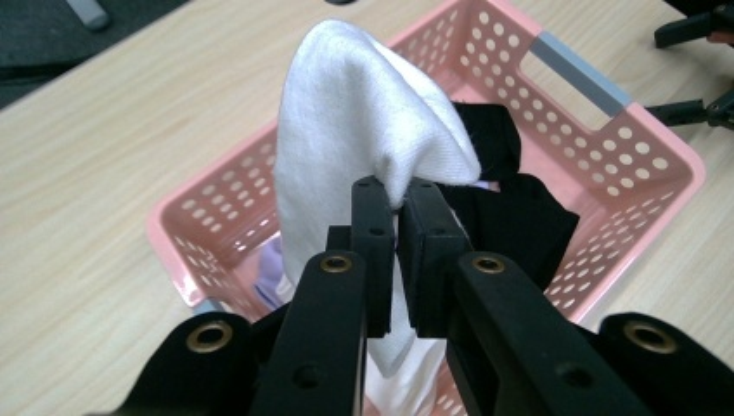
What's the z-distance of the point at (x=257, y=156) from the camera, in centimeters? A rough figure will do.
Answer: around 25cm
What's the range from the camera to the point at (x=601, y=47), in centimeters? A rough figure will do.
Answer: around 38cm
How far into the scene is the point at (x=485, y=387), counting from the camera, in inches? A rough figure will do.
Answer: around 3in
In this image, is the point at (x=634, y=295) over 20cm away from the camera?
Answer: yes
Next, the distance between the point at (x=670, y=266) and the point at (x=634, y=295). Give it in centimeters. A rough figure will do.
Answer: around 4cm
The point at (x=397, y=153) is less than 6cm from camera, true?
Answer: no
